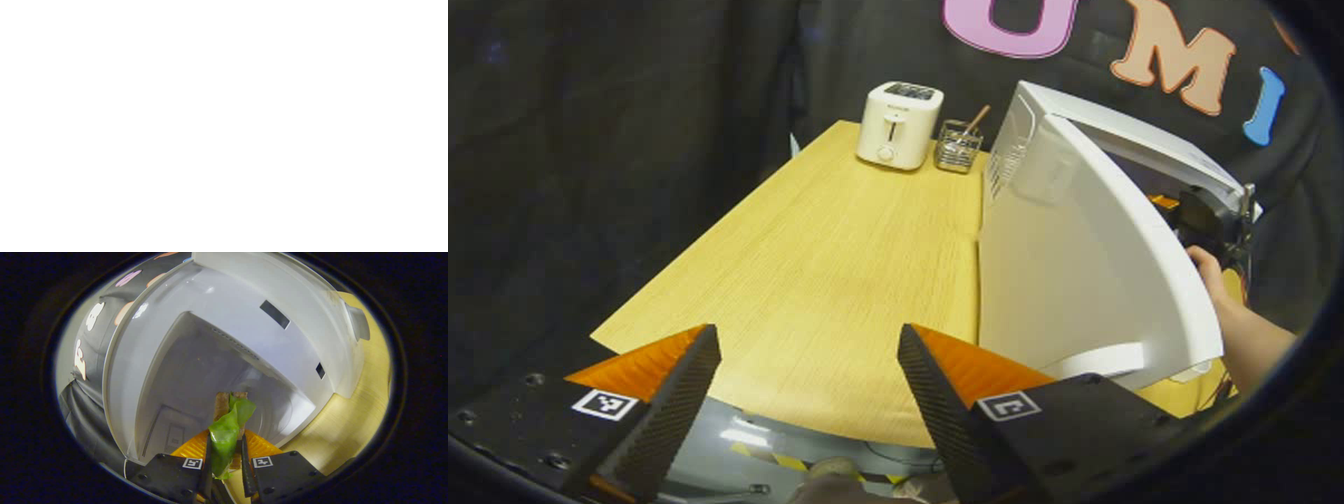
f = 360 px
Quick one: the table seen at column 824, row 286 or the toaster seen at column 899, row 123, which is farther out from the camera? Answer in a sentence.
It would be the toaster.

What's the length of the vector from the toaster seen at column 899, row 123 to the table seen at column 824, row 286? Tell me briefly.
About 33.5 cm.

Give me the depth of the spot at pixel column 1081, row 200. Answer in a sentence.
It's 24.3 cm away.

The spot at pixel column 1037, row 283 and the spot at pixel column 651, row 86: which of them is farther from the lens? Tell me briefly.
the spot at pixel column 651, row 86

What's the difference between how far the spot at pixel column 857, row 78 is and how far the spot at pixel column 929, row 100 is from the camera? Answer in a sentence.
That's about 11.4 cm.

